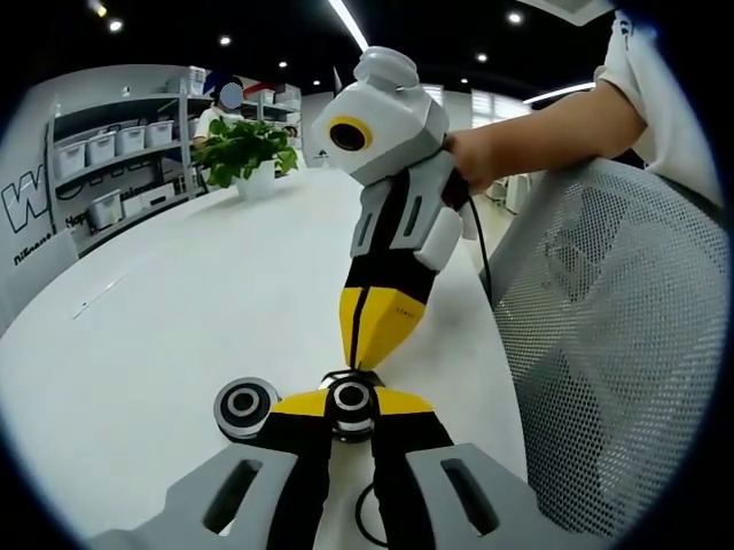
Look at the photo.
(1) So how far away from us is the small metal wheel @ (350, 403) in this picture in cm?
Solution: approx. 12.3cm
(2) From the camera's point of view, is the spot at (305, 108) or the spot at (520, 367) farther away?
Solution: the spot at (305, 108)
(3) I need to know which of the spot at (265, 110) and the spot at (353, 431) is farther from the camera.
Solution: the spot at (265, 110)
(4) Is the spot at (357, 385) less than 6.5cm from the camera? Reply YES or NO.
Solution: NO
(5) Depth reading at the spot at (538, 235) in cm?
Solution: approx. 20.9cm
(6) What depth would a depth sensor at the camera report for the spot at (465, 391) in cm?
Solution: approx. 14.1cm
(7) How far is the spot at (305, 108) located from the small metal wheel @ (350, 403) in cm?
Solution: approx. 623.0cm
(8) Determine the distance from the spot at (520, 367) to the spot at (353, 431). Use cm.
Solution: approx. 15.7cm
